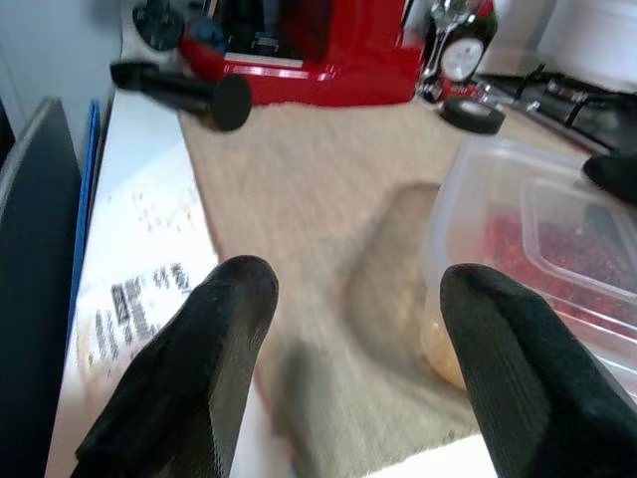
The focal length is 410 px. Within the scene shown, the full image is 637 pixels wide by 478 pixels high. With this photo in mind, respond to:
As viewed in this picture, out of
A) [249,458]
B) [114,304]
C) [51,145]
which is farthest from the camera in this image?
[51,145]

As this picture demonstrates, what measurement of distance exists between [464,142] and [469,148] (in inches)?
0.55

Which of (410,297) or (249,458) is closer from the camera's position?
(249,458)

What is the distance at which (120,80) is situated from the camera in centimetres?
36.0

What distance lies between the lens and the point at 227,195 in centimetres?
26.2

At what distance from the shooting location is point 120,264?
199mm

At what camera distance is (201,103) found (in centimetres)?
32.8

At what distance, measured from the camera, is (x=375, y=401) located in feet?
0.54

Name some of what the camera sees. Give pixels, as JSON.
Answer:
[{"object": "container", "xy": [537, 240]}]

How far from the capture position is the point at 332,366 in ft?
0.57

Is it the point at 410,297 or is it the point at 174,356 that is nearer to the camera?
the point at 174,356

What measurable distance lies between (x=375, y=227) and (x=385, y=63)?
0.23 meters

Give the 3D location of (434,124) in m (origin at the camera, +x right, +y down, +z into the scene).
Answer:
(0.119, -0.120, 0.416)

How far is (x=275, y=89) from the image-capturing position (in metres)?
0.38

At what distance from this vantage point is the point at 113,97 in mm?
356

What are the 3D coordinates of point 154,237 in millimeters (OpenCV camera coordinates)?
(-89, -2, 219)

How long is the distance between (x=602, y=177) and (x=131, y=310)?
0.25 meters

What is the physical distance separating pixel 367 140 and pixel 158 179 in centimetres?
18.3
